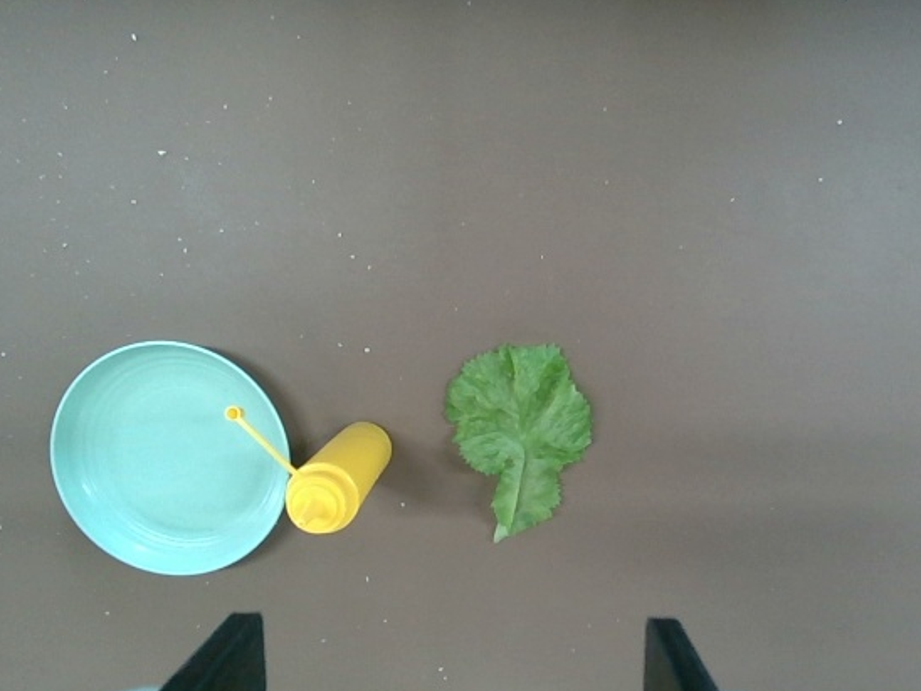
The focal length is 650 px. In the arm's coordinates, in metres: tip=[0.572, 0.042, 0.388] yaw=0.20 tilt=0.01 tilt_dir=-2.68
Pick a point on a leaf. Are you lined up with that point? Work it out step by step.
Leaf: at (520, 414)
Spot straight below the gripper: (491, 413)
Gap right in the picture ~ 0.024 m
Gap up in the picture ~ -0.001 m
Picture right, in the arm's axes = (cos(yaw), sin(yaw)) = (cos(0.20), sin(0.20)) = (0.980, 0.199)
Picture up, in the arm's axes = (-sin(yaw), cos(yaw)) = (-0.199, 0.980)
Move = gap right * picture right + gap up * picture up = 0.024 * (0.980, 0.199) + (-0.001) * (-0.199, 0.980) = (0.024, 0.004) m
New position = tip + move = (0.572, 0.042) + (0.024, 0.004) = (0.596, 0.046) m
Distance to move = sqrt(0.024**2 + 0.004**2) = 0.024 m
Lined up (within 0.02 m)? 0.024 >= 0.02, so no
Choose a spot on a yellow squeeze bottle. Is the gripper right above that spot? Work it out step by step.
Yellow squeeze bottle: at (333, 485)
Spot straight below the gripper: (491, 413)
Gap right in the picture ~ -0.097 m
Gap up in the picture ~ -0.024 m
Picture right, in the arm's axes = (cos(yaw), sin(yaw)) = (cos(0.20), sin(0.20)) = (0.980, 0.199)
Picture up, in the arm's axes = (-sin(yaw), cos(yaw)) = (-0.199, 0.980)
Move = gap right * picture right + gap up * picture up = -0.097 * (0.980, 0.199) + (-0.024) * (-0.199, 0.980) = (-0.090, -0.043) m
New position = tip + move = (0.572, 0.042) + (-0.090, -0.043) = (0.482, -0.001) m
Distance to move = sqrt((-0.090)**2 + (-0.043)**2) = 0.100 m
Lined up (within 0.02 m)? 0.100 >= 0.02, so no
